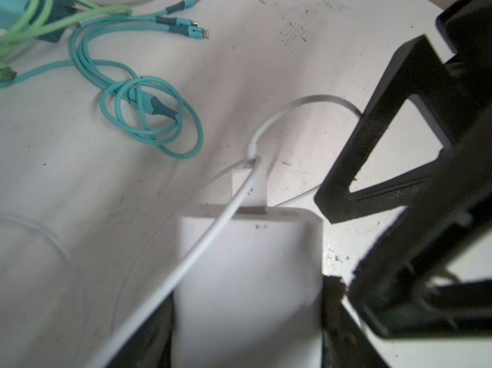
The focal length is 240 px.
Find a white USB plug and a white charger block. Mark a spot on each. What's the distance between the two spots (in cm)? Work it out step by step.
White USB plug: at (248, 186), depth ≈ 8.6 cm
White charger block: at (248, 269), depth ≈ 7.5 cm
Difference in the image plane ≈ 2.2 cm
Depth difference = 8.6 - 7.5 = 1.1 cm
Straight-line distance = √(difference in the image plane² + depth difference²) = √(2.2² + 1.1²) = 2.5 cm
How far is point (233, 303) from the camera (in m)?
0.07
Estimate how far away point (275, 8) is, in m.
0.29
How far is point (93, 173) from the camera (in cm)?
17.1
